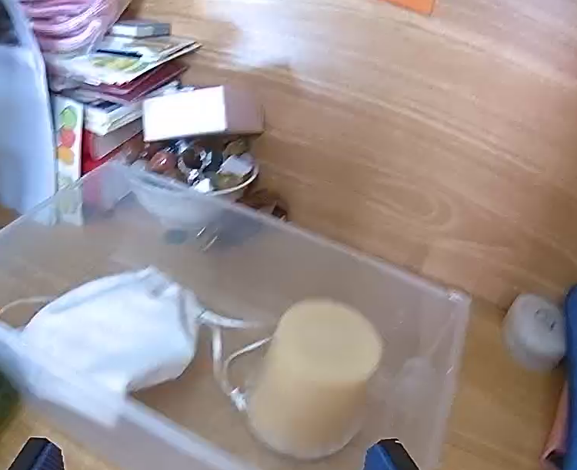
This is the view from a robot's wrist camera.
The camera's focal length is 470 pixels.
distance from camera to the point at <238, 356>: 295 mm
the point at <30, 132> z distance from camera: 334 mm
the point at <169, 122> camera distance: 354 mm
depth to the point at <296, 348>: 220 mm
